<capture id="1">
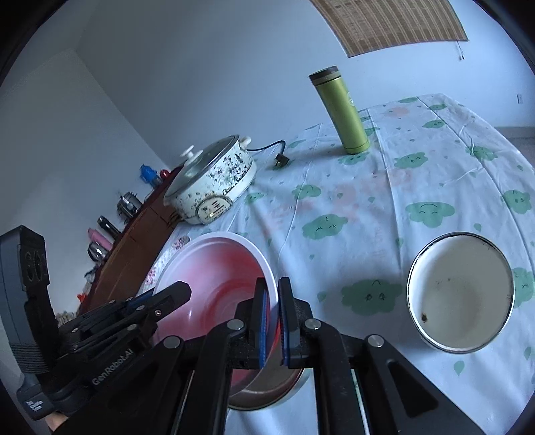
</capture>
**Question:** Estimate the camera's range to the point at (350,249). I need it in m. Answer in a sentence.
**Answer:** In camera coordinates, the point at (350,249) has a depth of 0.246 meters.

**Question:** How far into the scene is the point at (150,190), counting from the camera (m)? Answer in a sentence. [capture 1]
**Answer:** Looking through the camera, the point at (150,190) is about 2.361 meters away.

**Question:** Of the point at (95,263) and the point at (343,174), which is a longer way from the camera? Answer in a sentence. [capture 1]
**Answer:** Out of the point at (95,263) and the point at (343,174), the one further from the camera is the point at (95,263).

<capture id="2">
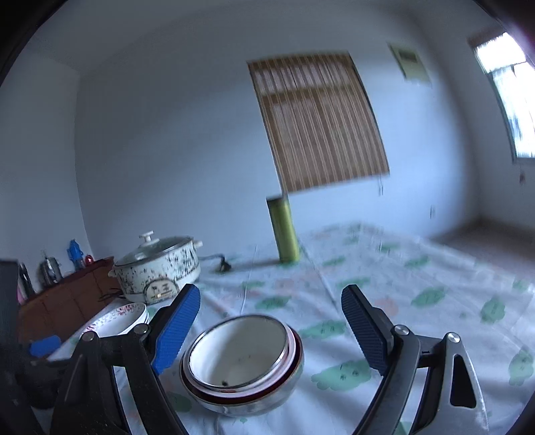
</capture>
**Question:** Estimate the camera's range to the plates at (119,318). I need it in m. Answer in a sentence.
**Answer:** The camera is separated from the plates at (119,318) by 0.346 meters.

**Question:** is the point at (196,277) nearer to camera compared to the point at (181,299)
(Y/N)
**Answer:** N.

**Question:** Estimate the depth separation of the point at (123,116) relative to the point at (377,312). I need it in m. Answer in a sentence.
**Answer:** The difference in camera distance, the point at (123,116) minus the point at (377,312), is 1.624 meters.

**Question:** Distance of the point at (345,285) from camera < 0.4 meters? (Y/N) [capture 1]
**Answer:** Y.

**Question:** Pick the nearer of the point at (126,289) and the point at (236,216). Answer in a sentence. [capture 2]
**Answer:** In the comparison between the point at (126,289) and the point at (236,216), the closer to the camera is the point at (126,289).

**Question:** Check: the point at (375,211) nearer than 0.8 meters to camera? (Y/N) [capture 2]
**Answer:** N.

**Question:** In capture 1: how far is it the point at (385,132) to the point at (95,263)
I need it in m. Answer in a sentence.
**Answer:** The distance from the point at (385,132) to the point at (95,263) is 2.483 meters.

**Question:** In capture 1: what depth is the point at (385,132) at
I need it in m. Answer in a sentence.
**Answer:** From the look of it, the point at (385,132) is 0.378 meters from the camera.

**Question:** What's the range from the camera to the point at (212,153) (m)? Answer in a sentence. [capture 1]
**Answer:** The distance between the lens and the point at (212,153) is 0.489 meters.

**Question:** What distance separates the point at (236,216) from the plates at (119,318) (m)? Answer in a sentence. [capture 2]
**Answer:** The real-world distance between the point at (236,216) and the plates at (119,318) is approximately 1.611 meters.

